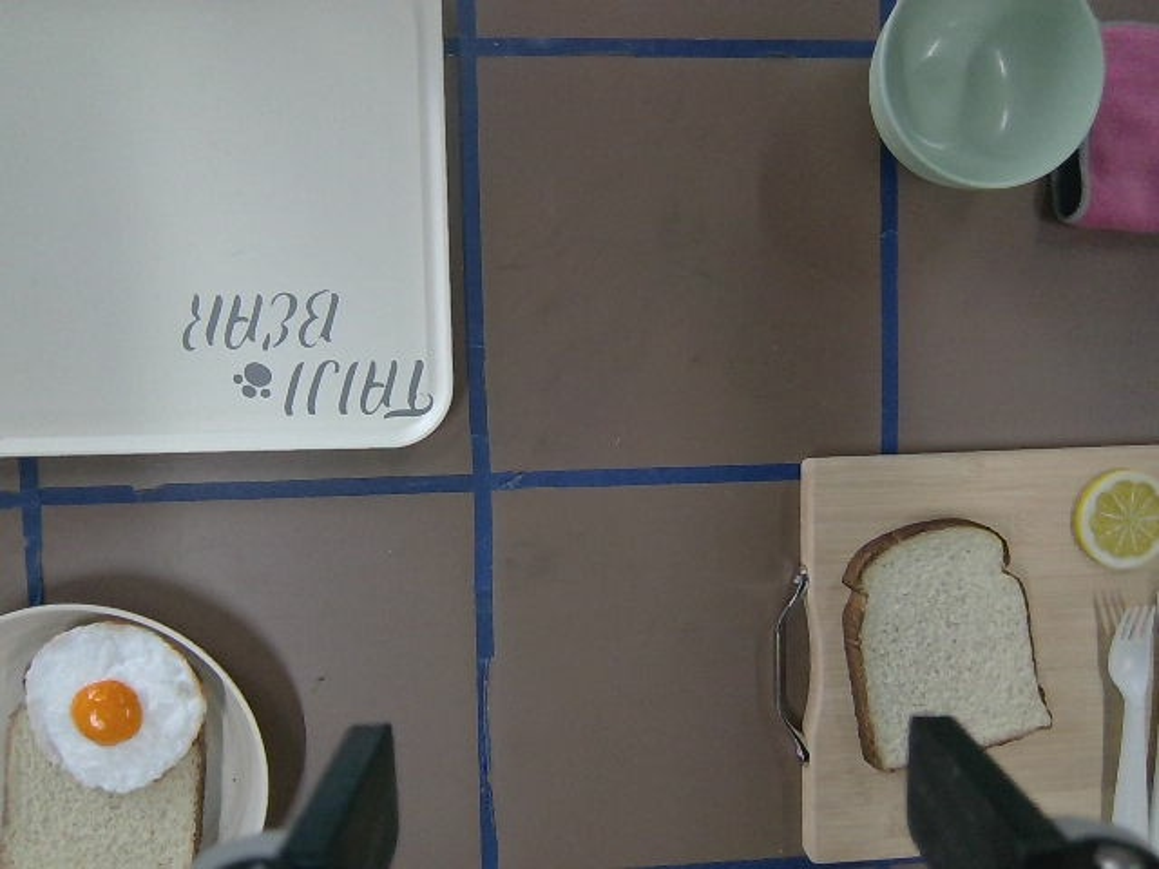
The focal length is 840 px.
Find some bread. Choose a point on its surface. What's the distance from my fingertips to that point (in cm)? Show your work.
Where the fingertips would meet: pixel (645, 737), depth ≈ 16.0 cm
Bread: pixel (946, 645), depth ≈ 48.7 cm
Forward = object depth − fingertip depth = 48.7 − 16.0 = 32.7 cm
Right of the fingertips ≈ 19.8 cm
Down from the fingertips ≈ 6.5 cm
Straight-line distance = √(forward² + right² + down²) = √(32.7² + 19.8² + 6.5²) = 38.8 cm
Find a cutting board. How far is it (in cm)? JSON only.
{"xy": [1069, 770], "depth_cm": 50.0}
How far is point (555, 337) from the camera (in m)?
0.472
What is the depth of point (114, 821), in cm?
46.0
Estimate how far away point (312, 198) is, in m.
0.454
